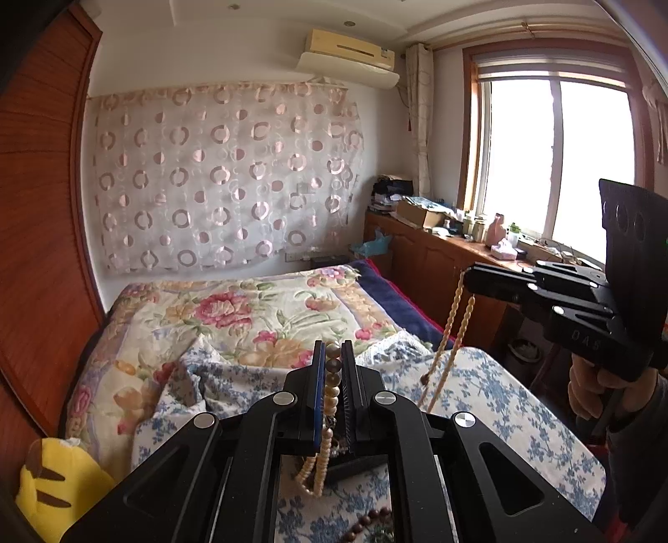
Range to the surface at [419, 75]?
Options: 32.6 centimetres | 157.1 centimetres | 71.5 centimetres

157.1 centimetres

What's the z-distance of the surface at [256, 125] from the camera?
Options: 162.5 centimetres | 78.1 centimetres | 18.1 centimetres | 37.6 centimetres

162.5 centimetres

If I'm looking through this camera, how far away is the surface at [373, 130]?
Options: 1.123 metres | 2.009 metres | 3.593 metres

2.009 metres

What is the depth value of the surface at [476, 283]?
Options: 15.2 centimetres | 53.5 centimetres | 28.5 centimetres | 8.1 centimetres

15.2 centimetres

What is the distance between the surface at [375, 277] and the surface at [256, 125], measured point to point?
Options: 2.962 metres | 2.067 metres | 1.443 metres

1.443 metres

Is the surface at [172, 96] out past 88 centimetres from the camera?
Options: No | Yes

Yes

